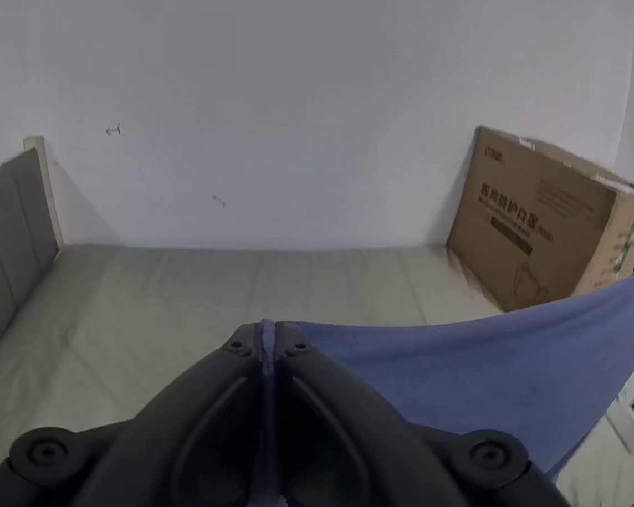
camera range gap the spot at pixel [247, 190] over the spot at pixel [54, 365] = 44.1 centimetres
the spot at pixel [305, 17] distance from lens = 69.6 centimetres
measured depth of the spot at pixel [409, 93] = 89.7 centimetres
